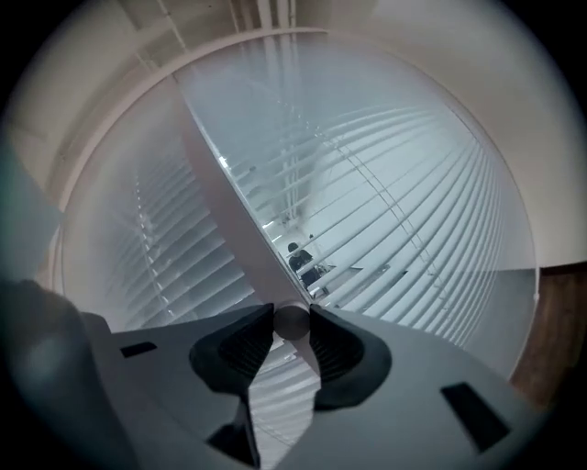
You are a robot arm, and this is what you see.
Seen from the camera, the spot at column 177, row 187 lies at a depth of 173 mm.
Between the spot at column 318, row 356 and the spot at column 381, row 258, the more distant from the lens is the spot at column 381, row 258.
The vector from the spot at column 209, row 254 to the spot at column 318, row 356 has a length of 160 mm.
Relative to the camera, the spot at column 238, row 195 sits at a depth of 135 mm.
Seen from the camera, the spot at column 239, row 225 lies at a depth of 129 mm.
